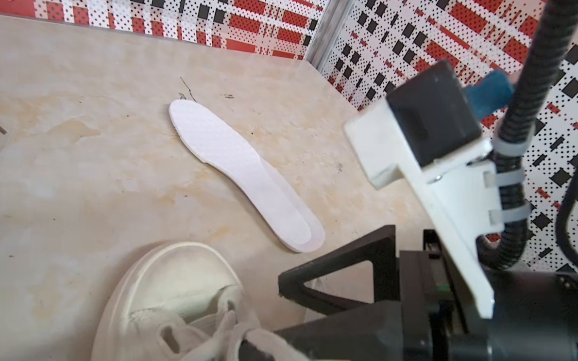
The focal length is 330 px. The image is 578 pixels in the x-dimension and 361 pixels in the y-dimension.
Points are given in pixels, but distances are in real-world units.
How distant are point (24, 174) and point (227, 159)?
18.3 cm

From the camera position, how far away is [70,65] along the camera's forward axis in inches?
15.38

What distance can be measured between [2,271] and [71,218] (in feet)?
0.182

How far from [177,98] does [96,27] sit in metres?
0.198

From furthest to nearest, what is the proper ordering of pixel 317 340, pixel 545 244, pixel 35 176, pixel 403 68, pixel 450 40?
pixel 403 68
pixel 450 40
pixel 545 244
pixel 35 176
pixel 317 340

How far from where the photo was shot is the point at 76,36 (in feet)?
1.425

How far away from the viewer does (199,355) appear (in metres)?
0.150

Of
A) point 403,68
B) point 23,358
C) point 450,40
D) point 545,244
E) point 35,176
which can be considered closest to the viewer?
point 23,358

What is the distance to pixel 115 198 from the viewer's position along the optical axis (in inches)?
11.36

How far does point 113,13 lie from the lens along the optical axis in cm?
52.3

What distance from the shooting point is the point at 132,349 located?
0.172 m

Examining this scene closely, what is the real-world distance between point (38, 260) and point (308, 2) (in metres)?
0.663

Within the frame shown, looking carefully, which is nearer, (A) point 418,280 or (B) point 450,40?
(A) point 418,280

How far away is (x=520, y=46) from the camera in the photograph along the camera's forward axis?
0.526m

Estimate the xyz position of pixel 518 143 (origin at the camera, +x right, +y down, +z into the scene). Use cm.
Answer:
(8.0, -1.2, 11.3)

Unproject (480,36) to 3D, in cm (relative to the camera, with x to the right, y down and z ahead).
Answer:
(32.9, -23.1, 56.6)

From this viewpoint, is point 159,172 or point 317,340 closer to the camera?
point 317,340

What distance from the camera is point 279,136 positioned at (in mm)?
480

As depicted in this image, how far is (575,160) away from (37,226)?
26.54 inches

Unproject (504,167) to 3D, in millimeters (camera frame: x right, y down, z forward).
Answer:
(80, -4, 120)

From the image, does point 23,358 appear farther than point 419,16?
No

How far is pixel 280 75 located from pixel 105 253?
47.2cm

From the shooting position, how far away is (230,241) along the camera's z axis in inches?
12.12
